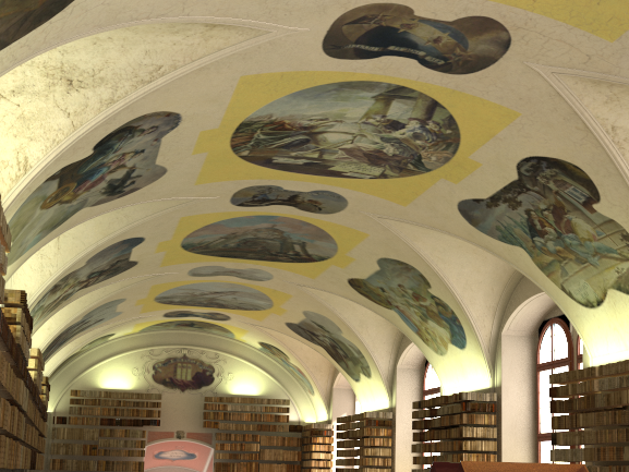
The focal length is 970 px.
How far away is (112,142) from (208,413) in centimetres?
2478

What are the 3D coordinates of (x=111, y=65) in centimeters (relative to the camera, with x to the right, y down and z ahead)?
(-251, -210, 1234)

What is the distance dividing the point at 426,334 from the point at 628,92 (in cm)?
1302

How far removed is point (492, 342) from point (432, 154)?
25.0ft

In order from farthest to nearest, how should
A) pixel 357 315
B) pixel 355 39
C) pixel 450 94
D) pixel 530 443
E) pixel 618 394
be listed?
pixel 357 315
pixel 530 443
pixel 618 394
pixel 450 94
pixel 355 39

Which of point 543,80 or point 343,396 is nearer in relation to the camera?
point 543,80

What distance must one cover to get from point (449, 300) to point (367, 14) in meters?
11.7

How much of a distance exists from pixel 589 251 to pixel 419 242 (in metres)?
5.08

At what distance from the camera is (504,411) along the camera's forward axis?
2228 cm

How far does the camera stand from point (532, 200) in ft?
55.2

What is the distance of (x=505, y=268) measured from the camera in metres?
21.8

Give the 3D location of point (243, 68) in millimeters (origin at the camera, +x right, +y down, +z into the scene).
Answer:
(-944, -2242, 13247)

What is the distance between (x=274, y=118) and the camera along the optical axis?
15549mm

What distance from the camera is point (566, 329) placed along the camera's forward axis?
21.4m

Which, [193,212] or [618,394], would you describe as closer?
[618,394]

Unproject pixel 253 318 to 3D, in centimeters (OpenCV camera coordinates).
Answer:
(-216, 295, 3431)

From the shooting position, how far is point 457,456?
72.8 ft

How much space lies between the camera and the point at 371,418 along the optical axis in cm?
2983

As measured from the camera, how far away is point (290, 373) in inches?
1550

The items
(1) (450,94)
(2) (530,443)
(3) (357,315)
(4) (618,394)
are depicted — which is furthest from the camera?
(3) (357,315)

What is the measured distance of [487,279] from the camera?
22.1 meters

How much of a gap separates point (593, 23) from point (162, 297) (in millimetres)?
21316

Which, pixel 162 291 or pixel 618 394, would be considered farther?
pixel 162 291
